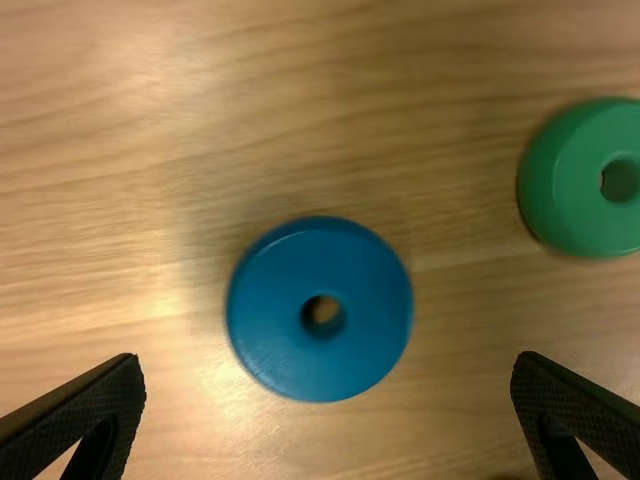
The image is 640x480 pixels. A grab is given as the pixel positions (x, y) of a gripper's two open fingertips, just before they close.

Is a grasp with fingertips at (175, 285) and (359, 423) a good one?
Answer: No

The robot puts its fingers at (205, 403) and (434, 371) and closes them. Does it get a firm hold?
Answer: No

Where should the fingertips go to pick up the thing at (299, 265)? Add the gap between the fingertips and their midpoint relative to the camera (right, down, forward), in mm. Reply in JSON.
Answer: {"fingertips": [[200, 320], [431, 281]], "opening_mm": 87, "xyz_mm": [-2, 23, 145]}

